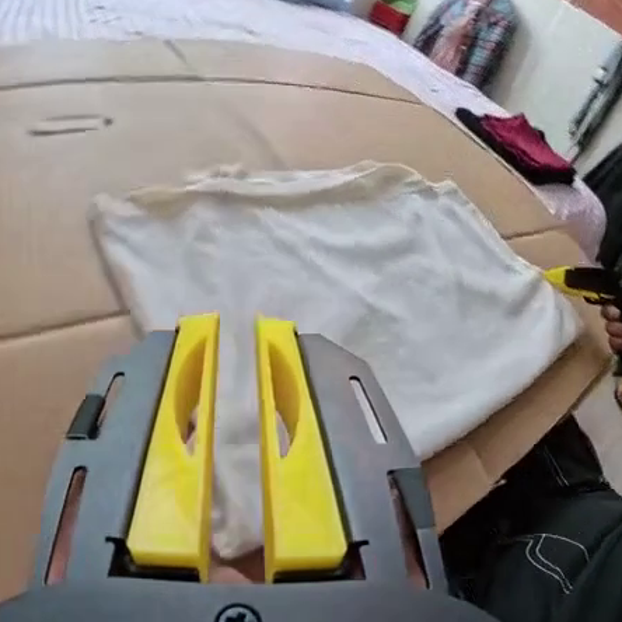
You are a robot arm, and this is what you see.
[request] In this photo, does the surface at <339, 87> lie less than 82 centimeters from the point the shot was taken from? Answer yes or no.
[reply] No.
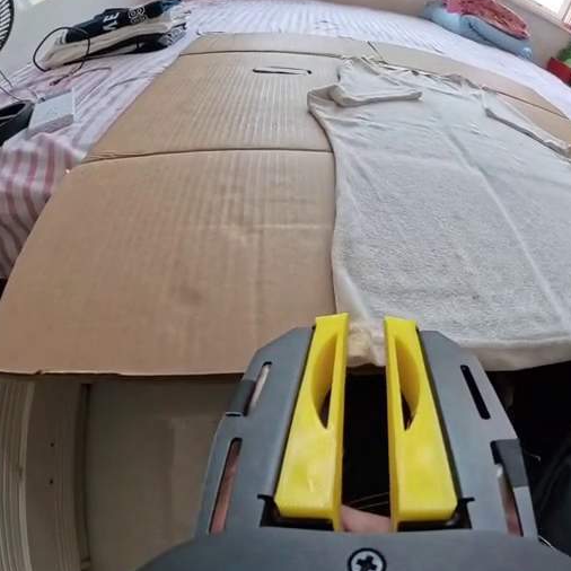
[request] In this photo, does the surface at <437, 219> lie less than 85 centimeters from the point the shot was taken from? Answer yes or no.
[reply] Yes.
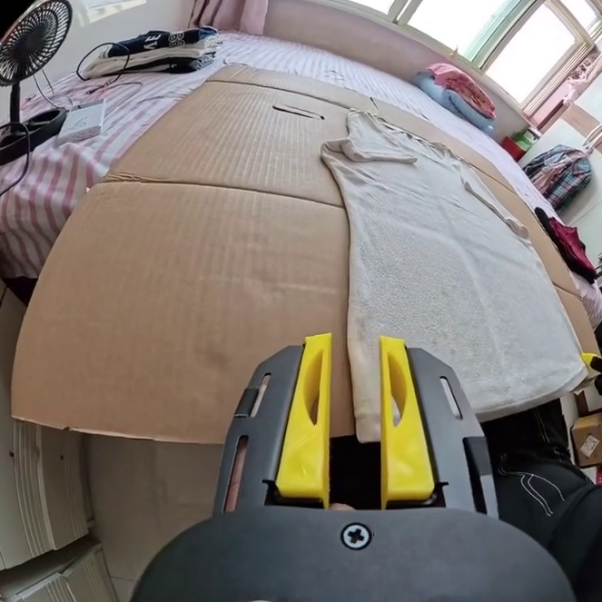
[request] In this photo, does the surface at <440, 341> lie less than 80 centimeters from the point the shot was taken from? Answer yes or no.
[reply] Yes.
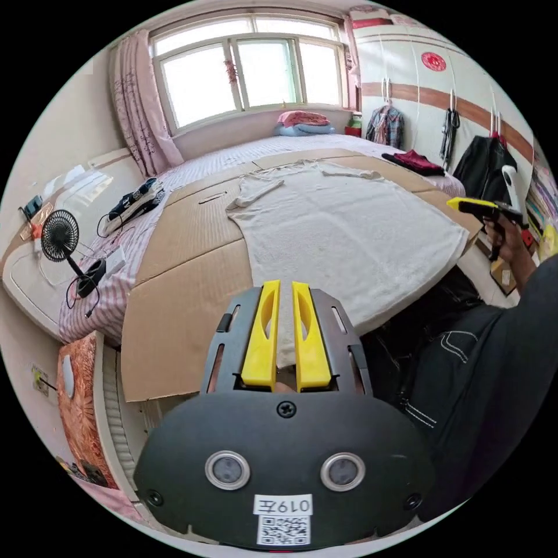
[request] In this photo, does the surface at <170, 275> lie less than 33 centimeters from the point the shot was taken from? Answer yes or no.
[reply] No.
